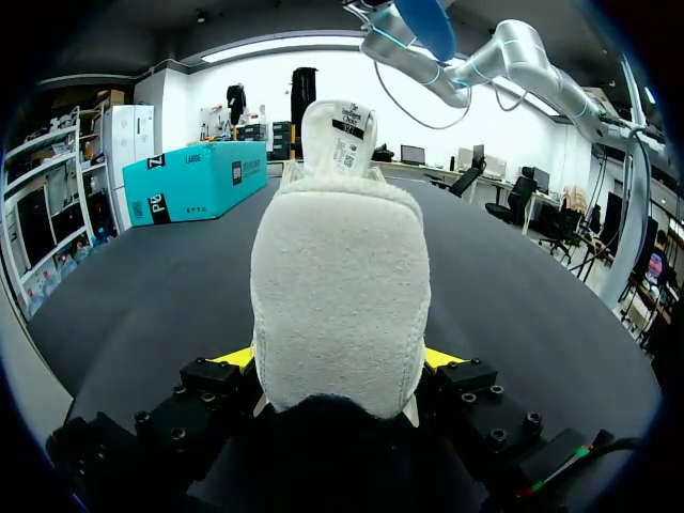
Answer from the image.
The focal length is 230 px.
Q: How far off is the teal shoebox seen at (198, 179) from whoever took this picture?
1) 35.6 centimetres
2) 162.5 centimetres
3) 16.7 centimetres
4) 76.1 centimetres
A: 1) 35.6 centimetres
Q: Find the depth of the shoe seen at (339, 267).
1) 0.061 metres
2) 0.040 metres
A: 1) 0.061 metres
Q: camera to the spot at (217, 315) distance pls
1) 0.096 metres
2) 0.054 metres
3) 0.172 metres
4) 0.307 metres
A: 3) 0.172 metres
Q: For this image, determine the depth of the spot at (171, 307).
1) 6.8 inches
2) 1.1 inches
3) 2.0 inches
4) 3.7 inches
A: 1) 6.8 inches
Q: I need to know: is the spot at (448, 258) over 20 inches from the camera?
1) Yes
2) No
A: 2) No
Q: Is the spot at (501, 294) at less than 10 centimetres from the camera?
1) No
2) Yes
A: 1) No
